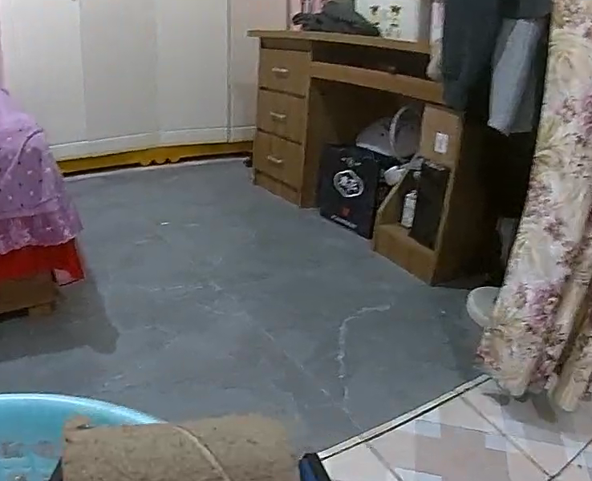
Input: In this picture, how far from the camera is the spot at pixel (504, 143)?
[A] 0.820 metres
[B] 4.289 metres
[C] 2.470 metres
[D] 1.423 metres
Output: D
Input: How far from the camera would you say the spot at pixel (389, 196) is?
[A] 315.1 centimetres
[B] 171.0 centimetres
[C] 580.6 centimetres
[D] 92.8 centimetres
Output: B
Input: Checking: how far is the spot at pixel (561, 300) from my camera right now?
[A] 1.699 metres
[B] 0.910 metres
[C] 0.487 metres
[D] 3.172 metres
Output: B
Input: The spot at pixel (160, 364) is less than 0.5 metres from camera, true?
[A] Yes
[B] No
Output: B
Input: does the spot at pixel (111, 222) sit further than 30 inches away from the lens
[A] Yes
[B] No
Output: A
